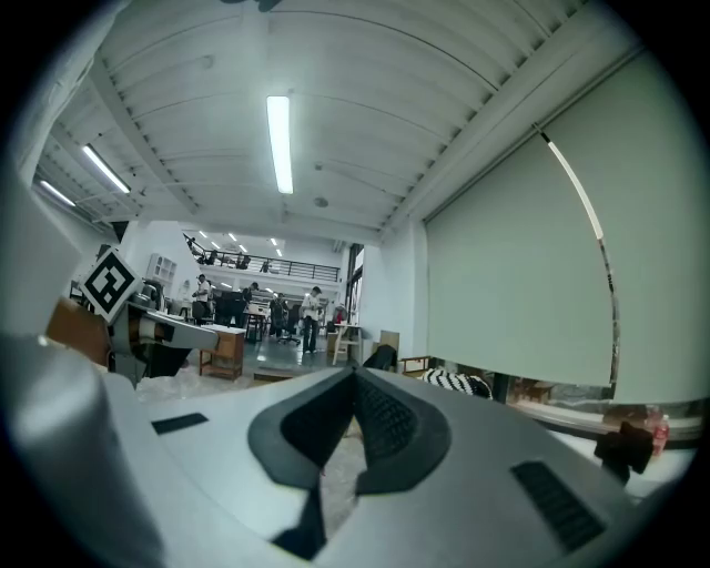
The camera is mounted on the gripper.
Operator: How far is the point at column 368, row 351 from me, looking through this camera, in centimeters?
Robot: 295 cm
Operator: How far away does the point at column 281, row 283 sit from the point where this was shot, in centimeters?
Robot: 427 cm
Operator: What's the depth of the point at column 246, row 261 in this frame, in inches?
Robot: 162 in
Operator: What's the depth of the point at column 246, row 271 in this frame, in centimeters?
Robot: 412 cm
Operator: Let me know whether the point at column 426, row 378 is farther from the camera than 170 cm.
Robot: no
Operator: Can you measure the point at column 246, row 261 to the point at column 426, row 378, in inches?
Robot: 194 in
